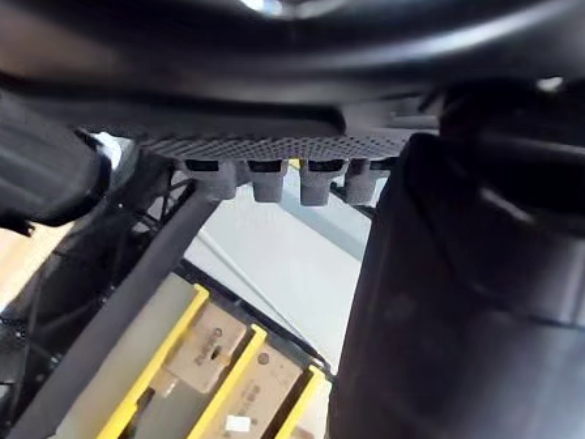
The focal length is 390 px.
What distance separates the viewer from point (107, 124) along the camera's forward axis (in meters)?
0.06

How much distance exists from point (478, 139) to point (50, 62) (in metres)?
0.06

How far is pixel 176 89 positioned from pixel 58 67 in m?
0.01

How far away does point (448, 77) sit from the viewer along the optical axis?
0.165ft

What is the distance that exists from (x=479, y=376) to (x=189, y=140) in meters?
0.06

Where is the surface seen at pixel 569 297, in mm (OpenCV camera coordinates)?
(32, 9, 45)

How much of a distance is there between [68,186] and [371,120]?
547 mm

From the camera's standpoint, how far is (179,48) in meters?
0.05

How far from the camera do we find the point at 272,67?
0.160ft

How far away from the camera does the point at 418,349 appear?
0.181 feet

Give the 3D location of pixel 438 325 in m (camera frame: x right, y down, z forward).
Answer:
(0.020, 0.014, 0.053)

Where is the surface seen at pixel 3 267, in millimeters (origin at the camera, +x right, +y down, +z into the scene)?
(-433, 72, 583)

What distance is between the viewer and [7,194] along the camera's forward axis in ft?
1.49

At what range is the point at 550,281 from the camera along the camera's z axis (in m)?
0.04

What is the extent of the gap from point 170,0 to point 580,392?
0.223ft

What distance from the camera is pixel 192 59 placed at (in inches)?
1.92

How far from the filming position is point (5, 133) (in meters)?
0.42

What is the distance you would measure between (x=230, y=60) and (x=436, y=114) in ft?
0.10
